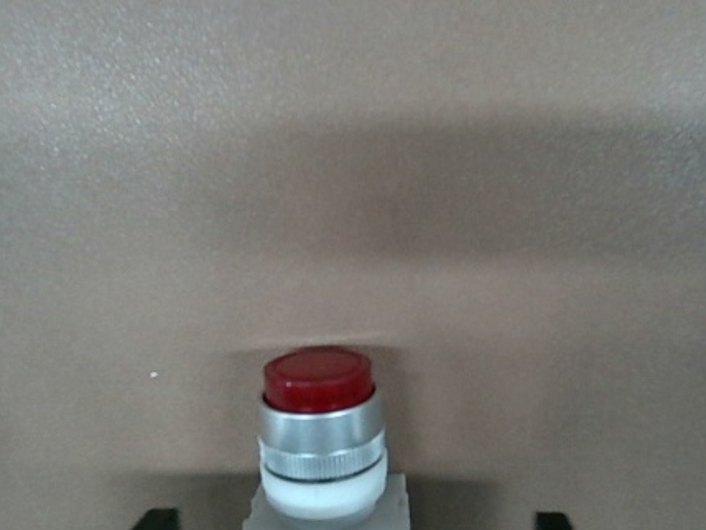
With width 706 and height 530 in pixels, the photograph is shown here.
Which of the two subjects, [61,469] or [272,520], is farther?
[61,469]

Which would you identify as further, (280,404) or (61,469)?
(61,469)

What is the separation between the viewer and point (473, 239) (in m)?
0.144

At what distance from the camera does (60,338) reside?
0.151 meters

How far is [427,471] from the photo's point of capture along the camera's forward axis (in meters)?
0.156

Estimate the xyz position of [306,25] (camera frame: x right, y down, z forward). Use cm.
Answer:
(-0.9, -5.0, 13.7)

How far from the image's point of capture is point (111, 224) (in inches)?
5.75

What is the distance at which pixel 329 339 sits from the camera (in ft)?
0.492

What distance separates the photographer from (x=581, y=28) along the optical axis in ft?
0.445

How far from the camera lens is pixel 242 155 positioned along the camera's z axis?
143 millimetres

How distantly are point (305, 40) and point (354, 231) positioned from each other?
4.1 centimetres

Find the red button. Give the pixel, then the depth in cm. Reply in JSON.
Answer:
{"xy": [320, 519], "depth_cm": 13.1}

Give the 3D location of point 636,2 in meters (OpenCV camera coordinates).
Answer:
(0.060, -0.055, 0.134)

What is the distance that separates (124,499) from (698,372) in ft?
0.478

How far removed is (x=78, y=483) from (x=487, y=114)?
13.2 centimetres

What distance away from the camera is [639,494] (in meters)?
0.155

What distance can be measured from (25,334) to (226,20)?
84 millimetres
